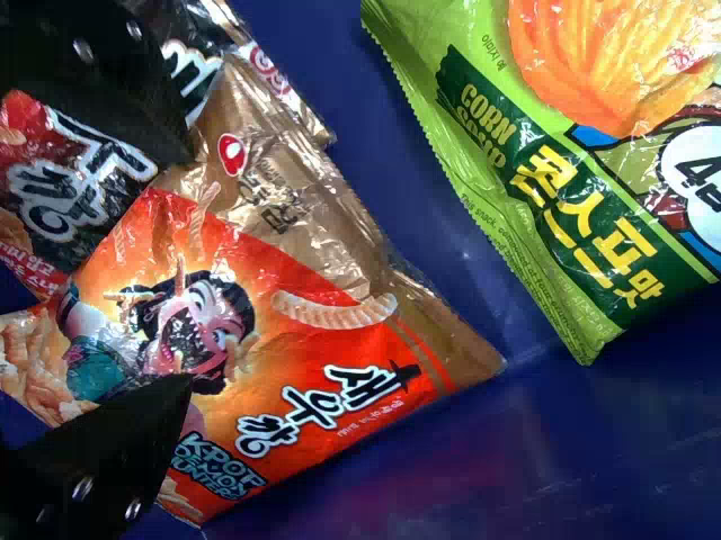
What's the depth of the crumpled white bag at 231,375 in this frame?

I don't see the crumpled white bag anywhere in the frame.

Estimate the true distance between the spot at pixel 175,345 and the orange-and-gold snack bag at 326,366.

Roughly 6 cm in a straight line.

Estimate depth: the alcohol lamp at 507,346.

I can't spot any alcohol lamp.

Calculate the distance from the spot at pixel 578,200 to the green bag at 552,191.

My estimate is 1 cm.

